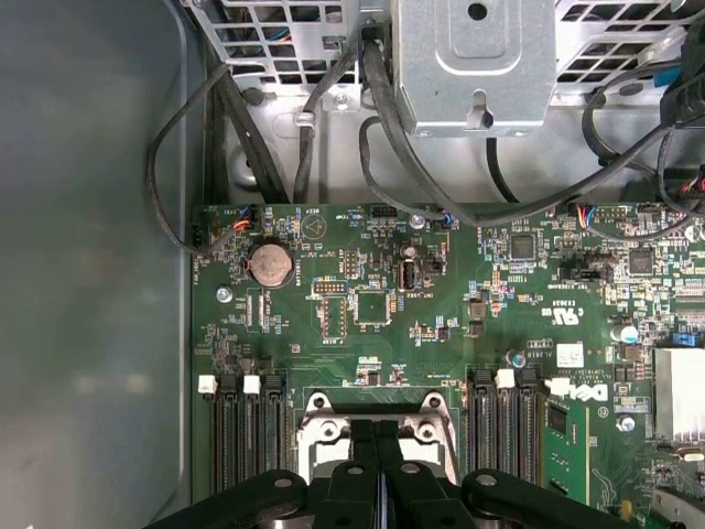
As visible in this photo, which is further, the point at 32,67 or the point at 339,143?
the point at 339,143

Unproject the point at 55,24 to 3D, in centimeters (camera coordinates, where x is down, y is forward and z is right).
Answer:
(-7.0, 12.3, -8.4)

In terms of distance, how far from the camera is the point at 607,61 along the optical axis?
0.199 m

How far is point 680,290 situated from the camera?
0.212m

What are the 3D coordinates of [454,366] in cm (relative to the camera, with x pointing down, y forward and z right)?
(4.7, 21.2, 5.1)

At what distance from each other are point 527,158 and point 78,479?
0.235 meters

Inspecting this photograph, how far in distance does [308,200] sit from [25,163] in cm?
13.5

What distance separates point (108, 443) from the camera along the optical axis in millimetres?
146

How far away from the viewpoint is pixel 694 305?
0.694 feet

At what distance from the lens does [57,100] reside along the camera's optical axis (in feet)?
0.407

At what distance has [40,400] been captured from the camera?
0.377ft

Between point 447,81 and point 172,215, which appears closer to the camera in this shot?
point 447,81

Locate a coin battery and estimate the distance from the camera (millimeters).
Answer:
(267, 266), 209 millimeters

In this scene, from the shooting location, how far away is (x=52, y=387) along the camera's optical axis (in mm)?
120

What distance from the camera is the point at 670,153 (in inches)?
8.98

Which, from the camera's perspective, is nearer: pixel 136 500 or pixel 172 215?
pixel 136 500

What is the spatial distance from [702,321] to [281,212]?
0.213 meters

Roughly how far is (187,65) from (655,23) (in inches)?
8.07
